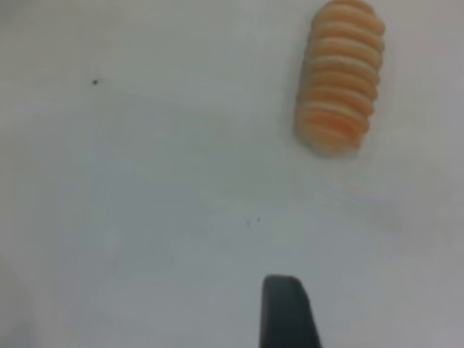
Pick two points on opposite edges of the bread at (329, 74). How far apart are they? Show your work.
Actual size ≈ 6.4 cm
Edge pixels: (302, 71), (380, 82)
Size in pixels = √((380 - 302)² + (82 - 71)²) = 79 px
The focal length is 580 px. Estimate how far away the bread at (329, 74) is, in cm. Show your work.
Distance from the camera = focal length · actual size / size in pixels = 580 · 6.4 / 79 = 47.0 cm
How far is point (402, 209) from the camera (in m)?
0.470
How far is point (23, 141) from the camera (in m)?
0.512
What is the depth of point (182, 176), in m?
0.491
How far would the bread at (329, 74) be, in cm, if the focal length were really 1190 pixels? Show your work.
Distance from the camera = focal length · actual size / size in pixels = 1190 · 6.4 / 79 = 96.4 cm
